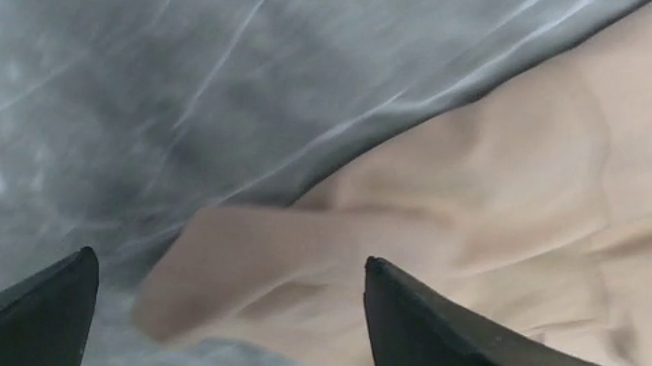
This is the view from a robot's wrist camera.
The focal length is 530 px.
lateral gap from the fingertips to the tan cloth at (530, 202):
right 110 millimetres
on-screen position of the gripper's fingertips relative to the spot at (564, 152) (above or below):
below
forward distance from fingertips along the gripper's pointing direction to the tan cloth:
45 millimetres
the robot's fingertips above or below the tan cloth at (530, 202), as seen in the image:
below
